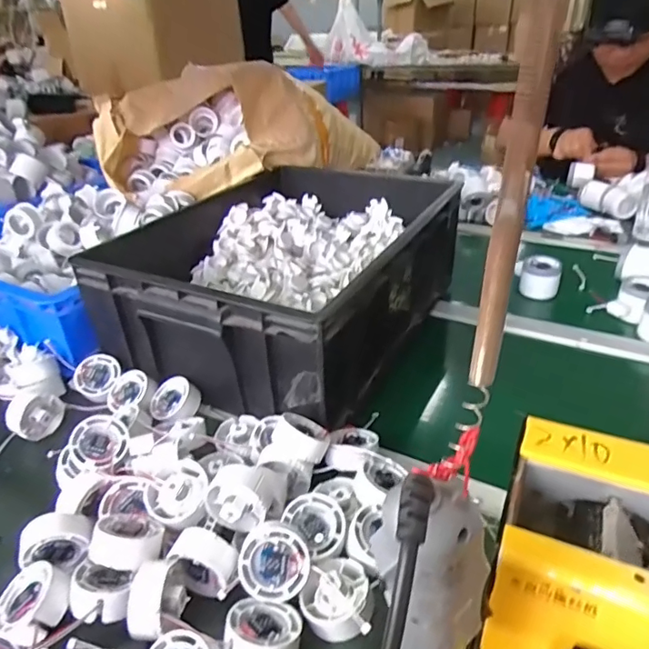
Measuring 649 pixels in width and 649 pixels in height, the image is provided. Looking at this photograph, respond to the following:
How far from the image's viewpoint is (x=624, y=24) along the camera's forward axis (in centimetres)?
113.3

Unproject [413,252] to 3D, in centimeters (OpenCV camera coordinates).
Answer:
(11.4, -9.3, 67.3)

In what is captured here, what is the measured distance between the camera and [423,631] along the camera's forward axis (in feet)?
0.72

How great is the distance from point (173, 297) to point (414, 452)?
32.7 centimetres

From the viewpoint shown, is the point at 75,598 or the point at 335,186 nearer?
the point at 75,598

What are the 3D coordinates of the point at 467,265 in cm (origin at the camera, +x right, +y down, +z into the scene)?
(31.5, -12.9, 115.7)

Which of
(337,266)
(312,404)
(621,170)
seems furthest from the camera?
(621,170)

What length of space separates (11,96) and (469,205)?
4.978ft

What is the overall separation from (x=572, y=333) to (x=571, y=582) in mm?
543

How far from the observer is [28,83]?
170.6 centimetres

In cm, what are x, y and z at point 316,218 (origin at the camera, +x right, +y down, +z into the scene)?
(-1.3, -17.9, 89.0)

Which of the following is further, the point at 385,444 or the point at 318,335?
the point at 385,444

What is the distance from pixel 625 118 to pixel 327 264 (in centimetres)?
108.9

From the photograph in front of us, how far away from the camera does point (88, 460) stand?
50.8cm

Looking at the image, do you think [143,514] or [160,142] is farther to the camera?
[160,142]

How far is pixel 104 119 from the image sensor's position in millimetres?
930

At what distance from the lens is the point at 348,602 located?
0.40 metres

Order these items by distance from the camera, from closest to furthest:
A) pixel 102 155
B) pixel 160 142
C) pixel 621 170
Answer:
pixel 102 155 < pixel 160 142 < pixel 621 170

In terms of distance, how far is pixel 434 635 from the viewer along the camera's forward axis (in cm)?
22.3

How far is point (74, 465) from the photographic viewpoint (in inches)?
20.30

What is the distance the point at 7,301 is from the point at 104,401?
19.0cm

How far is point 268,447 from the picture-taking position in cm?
51.8

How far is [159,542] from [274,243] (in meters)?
0.49
